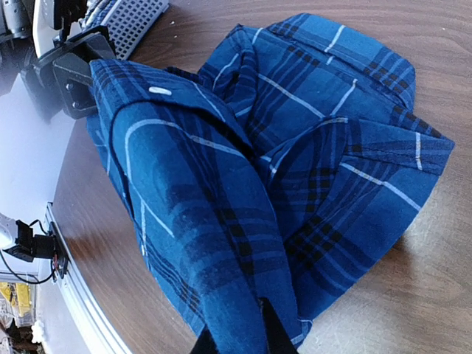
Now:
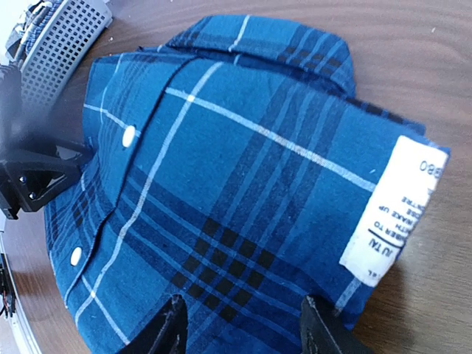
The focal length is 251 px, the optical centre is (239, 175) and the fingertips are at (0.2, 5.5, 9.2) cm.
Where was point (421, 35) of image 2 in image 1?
[434, 32]
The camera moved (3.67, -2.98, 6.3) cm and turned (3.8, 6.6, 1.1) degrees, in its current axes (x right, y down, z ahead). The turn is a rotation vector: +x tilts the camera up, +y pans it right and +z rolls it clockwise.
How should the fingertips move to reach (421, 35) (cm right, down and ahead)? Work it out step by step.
Match in image 1: (434, 32)
Lens distortion: too large to triangulate
Depth by eye: about 11.1 cm
Right of the camera: about 11.4 cm
Down from the camera: about -8.8 cm
From the fingertips = (right, down, depth) - fingertips = (11.4, -8.8, 11.1) - (0.2, 5.5, 9.2) = (11.2, -14.3, 1.9) cm
Would the fingertips close on that exact spot? no
